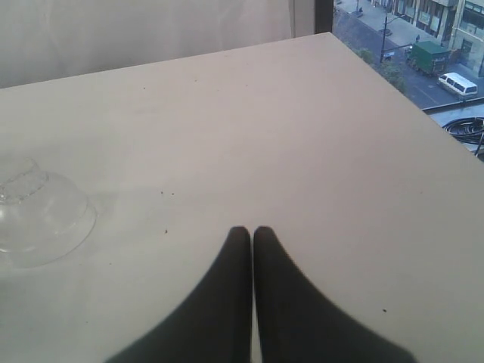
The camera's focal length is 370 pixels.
Right or left: which way to slide the gripper toward the frosted cup?

Left.

With 80 millimetres more along my pointing direction, would I still be short of the frosted cup?

Yes.

